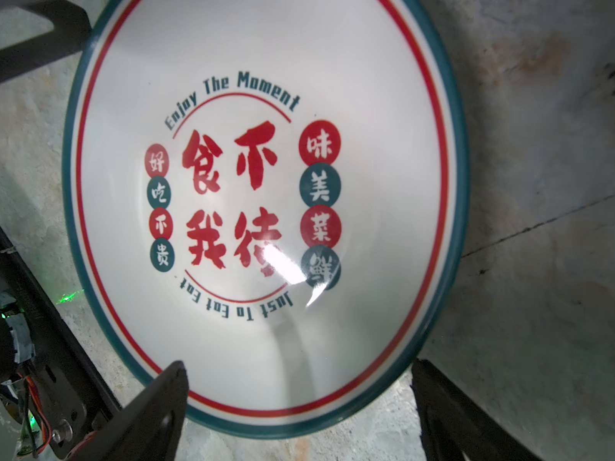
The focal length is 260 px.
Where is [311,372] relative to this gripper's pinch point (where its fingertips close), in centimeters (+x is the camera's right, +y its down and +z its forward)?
(0.6, 0.9, 2.0)

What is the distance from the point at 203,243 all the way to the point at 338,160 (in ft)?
0.263

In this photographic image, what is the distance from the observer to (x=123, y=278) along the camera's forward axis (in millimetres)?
146

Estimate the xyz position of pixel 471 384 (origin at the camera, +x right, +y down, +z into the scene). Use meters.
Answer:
(0.063, 0.055, 0.102)

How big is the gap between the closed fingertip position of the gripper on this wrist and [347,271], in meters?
0.042

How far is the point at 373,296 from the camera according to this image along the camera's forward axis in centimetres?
10.5

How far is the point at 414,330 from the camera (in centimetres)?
9.5

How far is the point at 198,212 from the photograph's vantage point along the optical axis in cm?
13.4

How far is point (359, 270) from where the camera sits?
0.351 feet

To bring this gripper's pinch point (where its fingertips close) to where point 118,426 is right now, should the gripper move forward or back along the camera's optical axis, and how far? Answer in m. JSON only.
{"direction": "back", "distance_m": 0.030}

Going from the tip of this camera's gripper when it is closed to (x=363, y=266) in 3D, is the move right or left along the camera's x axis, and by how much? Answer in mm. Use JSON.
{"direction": "right", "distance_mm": 27}

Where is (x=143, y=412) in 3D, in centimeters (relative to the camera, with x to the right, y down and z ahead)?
(-4.5, 4.7, 7.0)

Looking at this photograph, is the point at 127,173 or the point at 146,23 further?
the point at 127,173

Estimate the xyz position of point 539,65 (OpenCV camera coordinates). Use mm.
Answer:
(76, -51, 86)

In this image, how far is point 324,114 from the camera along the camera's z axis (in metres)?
0.106

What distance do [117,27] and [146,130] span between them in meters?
0.045

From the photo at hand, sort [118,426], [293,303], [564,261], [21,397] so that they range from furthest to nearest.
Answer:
1. [21,397]
2. [293,303]
3. [564,261]
4. [118,426]

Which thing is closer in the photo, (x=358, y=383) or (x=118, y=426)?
(x=118, y=426)

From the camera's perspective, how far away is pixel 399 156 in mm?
94

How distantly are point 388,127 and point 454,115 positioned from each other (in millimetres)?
21

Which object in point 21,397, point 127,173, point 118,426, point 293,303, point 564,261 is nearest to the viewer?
point 118,426

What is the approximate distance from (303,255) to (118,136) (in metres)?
0.121

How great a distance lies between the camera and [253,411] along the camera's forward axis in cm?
11.8

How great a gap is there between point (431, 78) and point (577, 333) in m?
0.093

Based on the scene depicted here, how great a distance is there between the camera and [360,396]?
0.336 ft

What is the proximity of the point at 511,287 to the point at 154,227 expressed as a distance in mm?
168
